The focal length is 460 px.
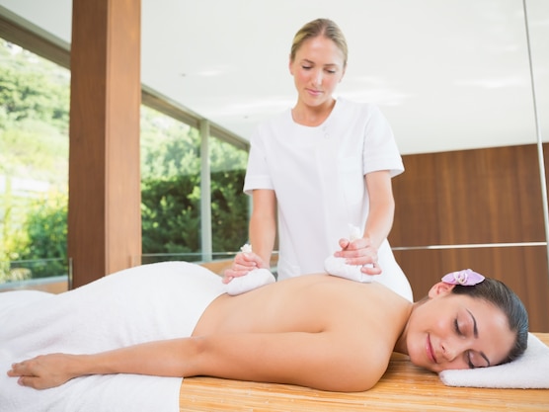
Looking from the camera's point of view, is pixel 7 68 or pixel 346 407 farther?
pixel 7 68

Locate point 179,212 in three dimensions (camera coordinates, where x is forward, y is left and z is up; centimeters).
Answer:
(602, 123, -9)

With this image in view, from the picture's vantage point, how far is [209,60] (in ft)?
15.1

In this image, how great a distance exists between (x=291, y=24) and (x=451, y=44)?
1483 millimetres

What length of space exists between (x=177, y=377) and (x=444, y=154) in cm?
687

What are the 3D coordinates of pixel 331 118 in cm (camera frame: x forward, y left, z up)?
(176, -22, 33)

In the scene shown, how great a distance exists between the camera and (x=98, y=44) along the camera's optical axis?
2.43 m

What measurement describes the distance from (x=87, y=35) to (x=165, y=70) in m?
2.39

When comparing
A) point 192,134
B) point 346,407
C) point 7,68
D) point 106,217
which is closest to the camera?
point 346,407

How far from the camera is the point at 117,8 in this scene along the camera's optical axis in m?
2.50

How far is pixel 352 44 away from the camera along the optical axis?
14.0ft

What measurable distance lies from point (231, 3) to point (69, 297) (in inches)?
115

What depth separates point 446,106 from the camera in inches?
219

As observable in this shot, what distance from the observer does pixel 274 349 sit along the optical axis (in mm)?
1027

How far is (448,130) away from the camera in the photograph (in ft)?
21.0

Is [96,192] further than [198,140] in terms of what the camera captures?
No

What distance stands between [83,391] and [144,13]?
3.33 meters

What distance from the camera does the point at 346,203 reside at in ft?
5.58

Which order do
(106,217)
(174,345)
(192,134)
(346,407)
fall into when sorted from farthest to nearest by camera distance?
(192,134), (106,217), (174,345), (346,407)

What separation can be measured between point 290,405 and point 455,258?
2.23m

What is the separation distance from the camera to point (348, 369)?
981 millimetres

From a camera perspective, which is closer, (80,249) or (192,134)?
(80,249)

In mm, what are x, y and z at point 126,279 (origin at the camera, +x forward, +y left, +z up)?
(1409, 447, -221)
